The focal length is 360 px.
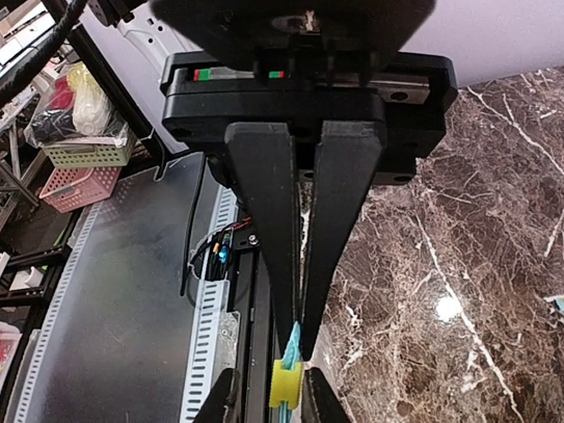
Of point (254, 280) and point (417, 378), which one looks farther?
point (254, 280)

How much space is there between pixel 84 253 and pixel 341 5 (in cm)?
76.1

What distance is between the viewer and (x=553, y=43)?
1.688 feet

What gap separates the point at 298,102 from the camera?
0.335 ft

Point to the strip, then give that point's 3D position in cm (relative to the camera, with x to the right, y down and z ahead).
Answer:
(294, 341), at (0.4, 4.0, 10.4)

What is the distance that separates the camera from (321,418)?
68mm

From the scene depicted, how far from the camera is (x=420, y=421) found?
11.12 inches

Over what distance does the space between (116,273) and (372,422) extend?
48.4 centimetres

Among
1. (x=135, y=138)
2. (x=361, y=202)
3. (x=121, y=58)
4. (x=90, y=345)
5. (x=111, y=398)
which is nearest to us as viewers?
(x=361, y=202)

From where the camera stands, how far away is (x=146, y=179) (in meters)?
0.75

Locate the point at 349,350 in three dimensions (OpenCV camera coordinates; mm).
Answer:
(73, 150, 359)

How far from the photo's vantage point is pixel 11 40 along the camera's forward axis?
115.03 inches

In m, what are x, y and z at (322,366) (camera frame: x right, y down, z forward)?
(0.044, 0.167, 0.359)

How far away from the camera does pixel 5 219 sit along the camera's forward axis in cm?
259.8

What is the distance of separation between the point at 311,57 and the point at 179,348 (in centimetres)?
42.8

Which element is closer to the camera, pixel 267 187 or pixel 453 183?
pixel 267 187

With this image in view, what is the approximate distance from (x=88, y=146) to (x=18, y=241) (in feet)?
8.56

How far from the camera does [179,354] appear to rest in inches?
16.85
